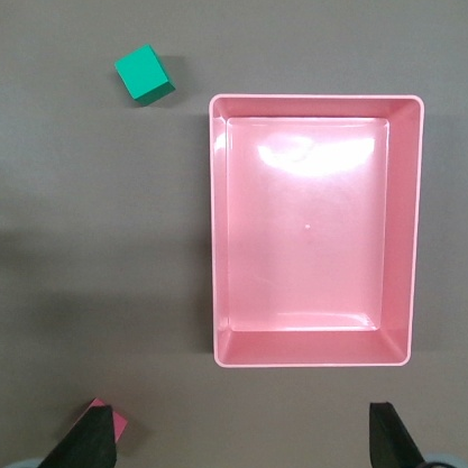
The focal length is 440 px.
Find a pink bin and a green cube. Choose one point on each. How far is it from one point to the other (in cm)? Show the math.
Pink bin: at (313, 231), depth: about 60.4 cm
Green cube: at (146, 73), depth: about 52.0 cm
Offset in the image plane: about 28.0 cm
Depth offset = 60.4 - 52.0 = 8.4 cm
Total distance = sqrt(offset in the image plane^2 + depth offset^2) = sqrt(28.0^2 + 8.4^2) = 29.2 cm
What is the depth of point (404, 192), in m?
0.540
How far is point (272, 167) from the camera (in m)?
0.588
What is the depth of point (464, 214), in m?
0.604
